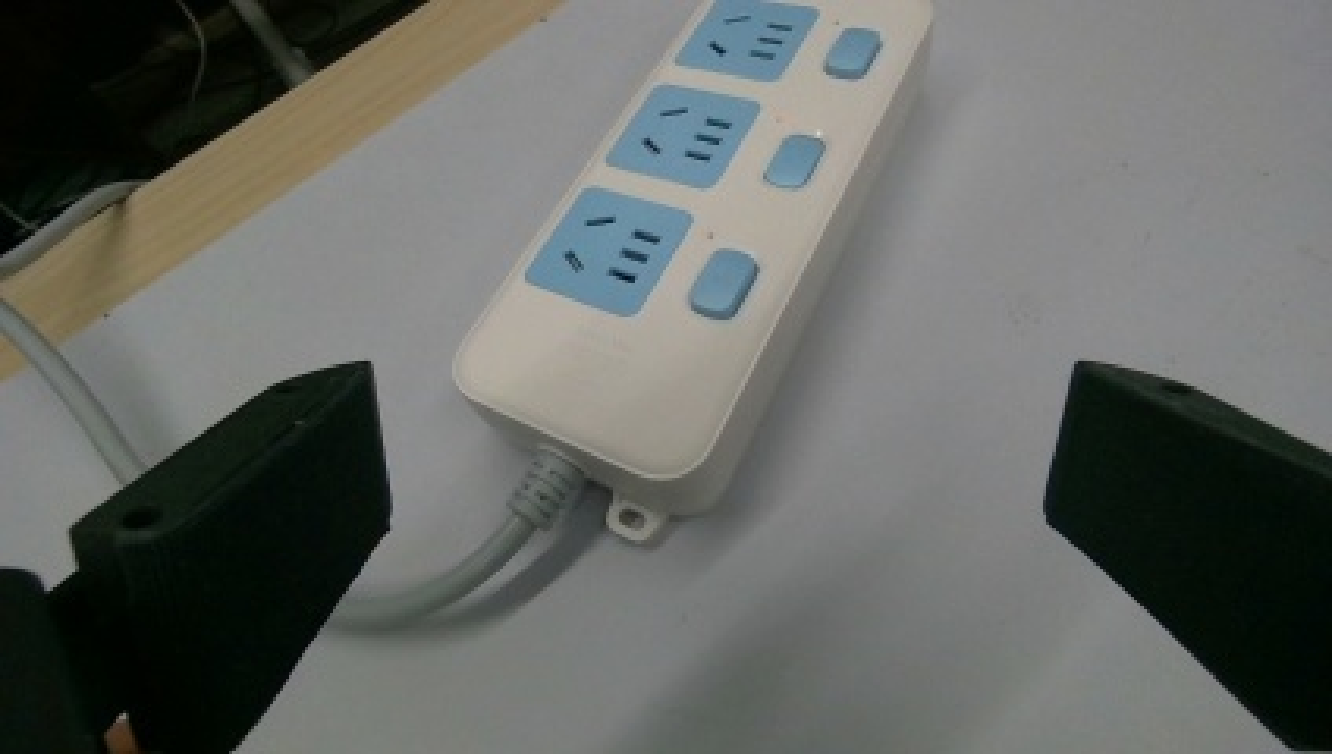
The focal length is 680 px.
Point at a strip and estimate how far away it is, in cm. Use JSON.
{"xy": [692, 237], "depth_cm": 17.2}
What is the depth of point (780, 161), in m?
0.179
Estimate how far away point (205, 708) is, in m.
0.060
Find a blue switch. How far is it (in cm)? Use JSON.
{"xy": [724, 284], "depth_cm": 16.1}
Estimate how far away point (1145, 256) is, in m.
0.179
